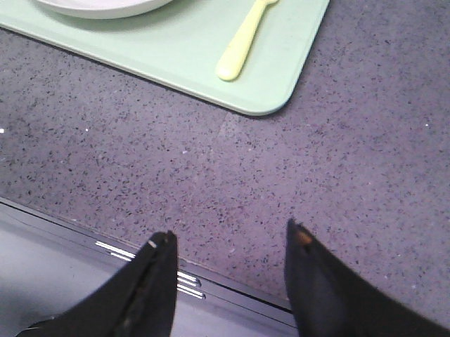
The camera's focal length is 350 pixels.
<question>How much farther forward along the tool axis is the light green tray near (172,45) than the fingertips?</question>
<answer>10.3 inches</answer>
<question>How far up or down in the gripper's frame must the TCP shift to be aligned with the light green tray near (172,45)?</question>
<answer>up 2.2 inches</answer>
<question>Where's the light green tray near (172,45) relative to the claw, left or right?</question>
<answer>left</answer>
